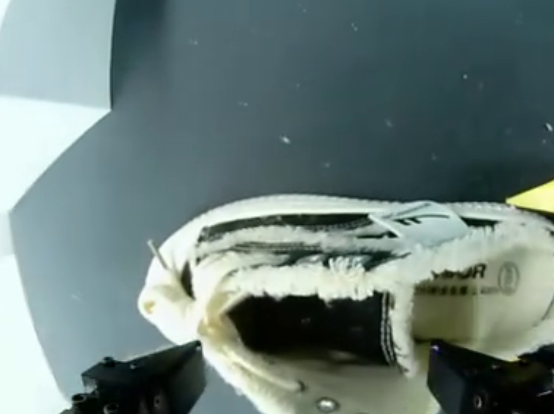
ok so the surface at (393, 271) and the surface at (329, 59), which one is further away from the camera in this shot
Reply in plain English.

The surface at (329, 59) is more distant.

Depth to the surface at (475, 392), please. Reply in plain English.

It's 5.5 cm away.

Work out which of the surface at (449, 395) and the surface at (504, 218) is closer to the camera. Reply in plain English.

I'd say the surface at (449, 395).

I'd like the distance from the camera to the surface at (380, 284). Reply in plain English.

It's about 8.0 cm away.

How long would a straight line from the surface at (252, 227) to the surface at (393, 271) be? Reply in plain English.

The distance is about 8.7 cm.

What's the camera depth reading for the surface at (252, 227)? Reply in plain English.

Its depth is about 15.5 cm.

